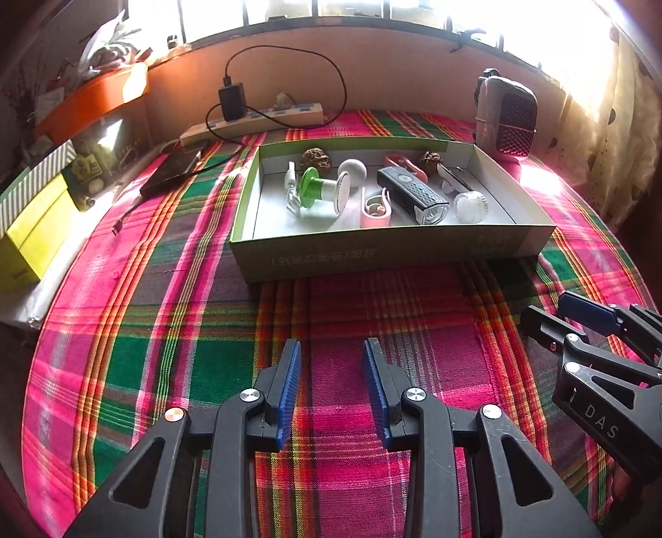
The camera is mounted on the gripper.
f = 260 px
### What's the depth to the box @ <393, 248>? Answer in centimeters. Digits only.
14

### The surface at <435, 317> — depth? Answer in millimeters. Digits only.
139

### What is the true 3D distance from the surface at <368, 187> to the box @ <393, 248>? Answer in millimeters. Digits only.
104

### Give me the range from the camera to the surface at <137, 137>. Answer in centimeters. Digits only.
36

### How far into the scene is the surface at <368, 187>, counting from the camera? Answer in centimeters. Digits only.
22

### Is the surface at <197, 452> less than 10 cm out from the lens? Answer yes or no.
Yes.

